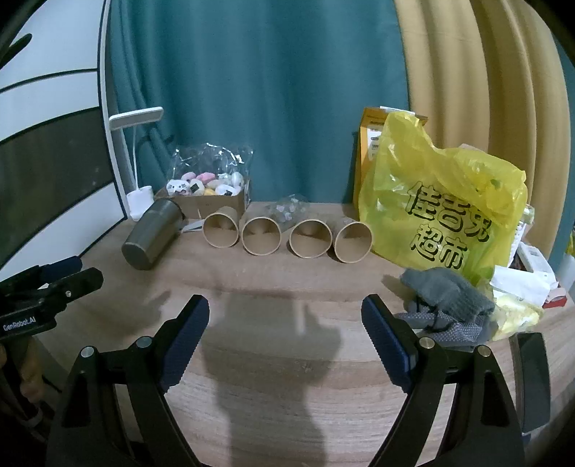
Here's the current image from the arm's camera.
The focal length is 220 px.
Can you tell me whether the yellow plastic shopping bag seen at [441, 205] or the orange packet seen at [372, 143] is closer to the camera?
The yellow plastic shopping bag, I think.
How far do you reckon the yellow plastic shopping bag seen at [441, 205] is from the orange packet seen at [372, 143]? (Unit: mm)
~202 mm
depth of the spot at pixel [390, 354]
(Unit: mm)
Depth: 74 mm.
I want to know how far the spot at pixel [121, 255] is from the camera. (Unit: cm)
Its depth is about 40.6 cm.
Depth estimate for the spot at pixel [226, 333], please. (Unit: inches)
10.2 in, roughly.
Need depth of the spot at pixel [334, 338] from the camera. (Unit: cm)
That's 24.8 cm.
